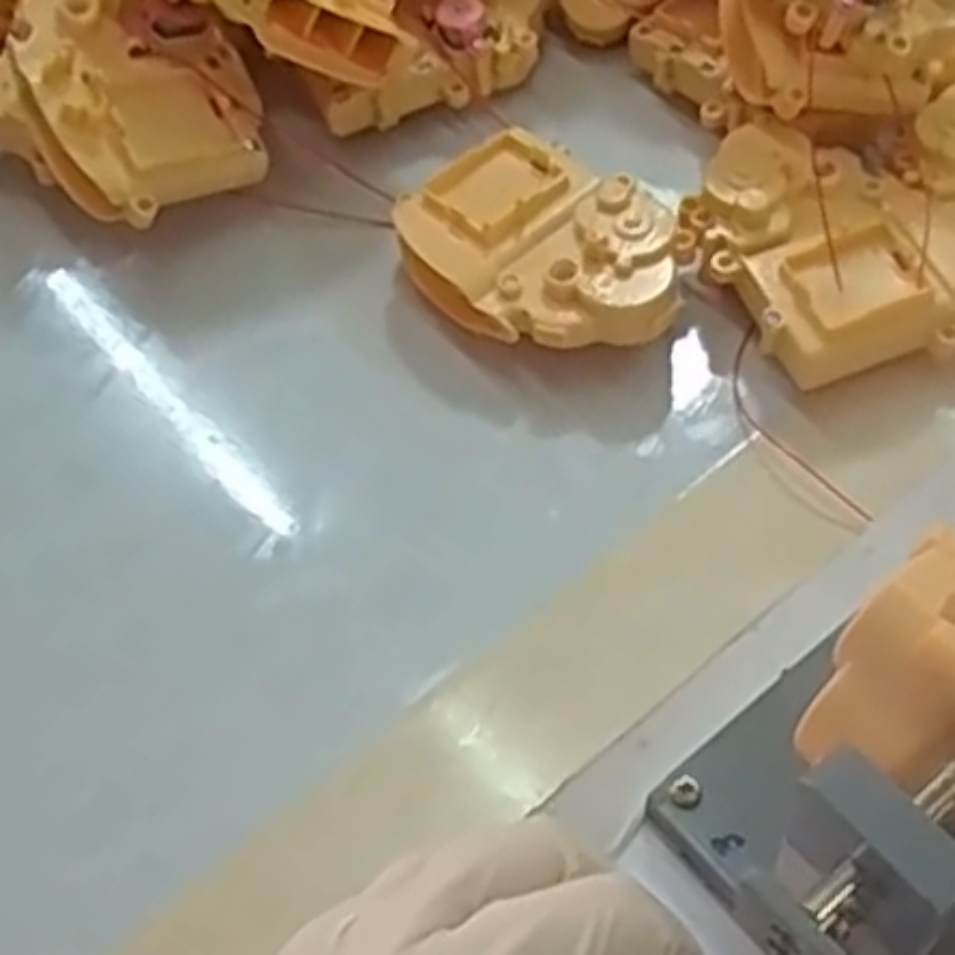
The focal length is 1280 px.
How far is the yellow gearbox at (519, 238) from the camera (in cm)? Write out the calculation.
Endpoints: (397, 234), (681, 234)
Actual size: about 9.6 cm
Apparent size = 681 - 397 = 284 px
Distance from the camera = focal length * actual size / apparent size = 1280 * 9.6 / 284 = 43.3 cm
